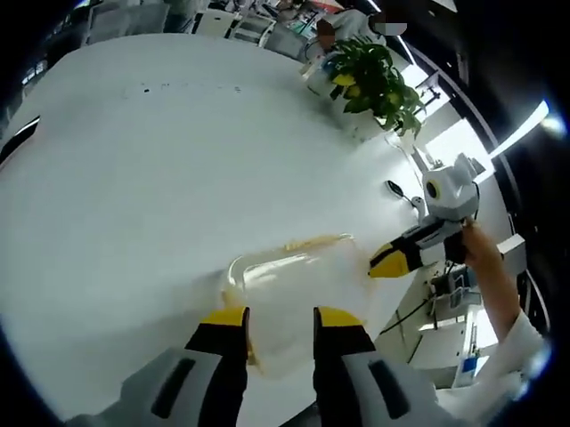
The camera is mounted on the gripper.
(1) Check which of the point at (152, 206) and the point at (276, 157) is farther from the camera.
Solution: point at (276, 157)
(2) Give me the depth of the point at (161, 140). Report lengths in inches. Number only.
Solution: 8.4
(3) Could you estimate how far the point at (400, 268) is from the camera in inches? Number only.
Solution: 7.1
